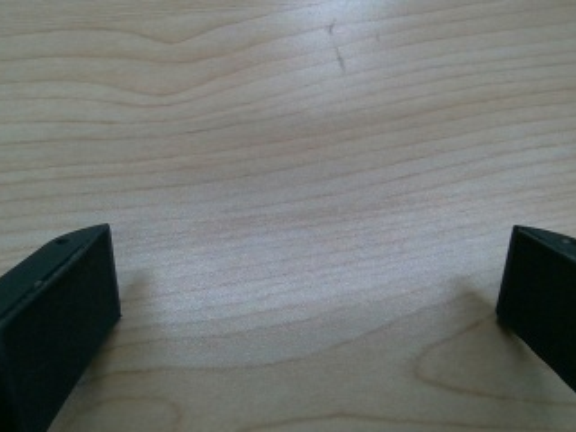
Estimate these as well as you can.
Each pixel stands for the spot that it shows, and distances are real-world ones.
Input: How far is the spot at 533,402 located from the spot at 503,125?
Output: About 8.0 cm.
Input: Which object, the spot at 108,243 or the spot at 94,143, has more distance to the camera?
Output: The spot at 94,143.
Input: distance camera the spot at 533,402
Output: About 9.0 cm.
